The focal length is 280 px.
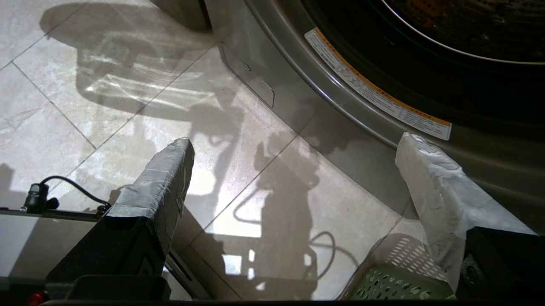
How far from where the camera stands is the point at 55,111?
2.316 feet

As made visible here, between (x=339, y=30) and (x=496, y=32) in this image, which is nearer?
(x=339, y=30)

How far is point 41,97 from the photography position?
71.1cm

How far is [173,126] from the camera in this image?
71.5cm

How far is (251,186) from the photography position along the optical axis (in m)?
0.70

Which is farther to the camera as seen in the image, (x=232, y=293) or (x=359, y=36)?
(x=232, y=293)

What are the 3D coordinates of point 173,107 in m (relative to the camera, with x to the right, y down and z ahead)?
(-0.263, -0.122, 0.724)

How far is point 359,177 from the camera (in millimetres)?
650

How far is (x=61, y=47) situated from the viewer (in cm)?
73.6

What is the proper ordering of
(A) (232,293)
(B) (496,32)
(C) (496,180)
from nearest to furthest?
(C) (496,180), (B) (496,32), (A) (232,293)

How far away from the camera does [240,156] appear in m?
0.71

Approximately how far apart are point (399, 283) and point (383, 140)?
10.79 inches

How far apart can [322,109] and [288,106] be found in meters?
0.13

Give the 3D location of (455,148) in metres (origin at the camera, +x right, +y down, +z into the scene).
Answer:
(0.242, -0.007, 0.364)

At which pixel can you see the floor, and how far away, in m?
(63, 98), 0.713 m

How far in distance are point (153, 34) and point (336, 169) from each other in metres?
0.62

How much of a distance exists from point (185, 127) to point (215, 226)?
266 millimetres

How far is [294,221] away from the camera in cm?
69.0
